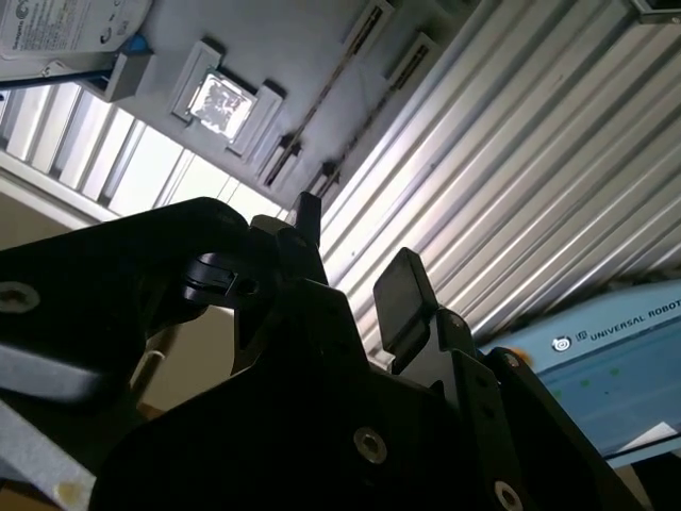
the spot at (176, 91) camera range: 28.4 centimetres
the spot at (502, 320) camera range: 39.7 centimetres
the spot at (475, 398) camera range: 8.3 centimetres
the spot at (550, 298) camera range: 38.4 centimetres
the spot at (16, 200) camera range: 34.2 centimetres
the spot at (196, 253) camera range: 9.2 centimetres
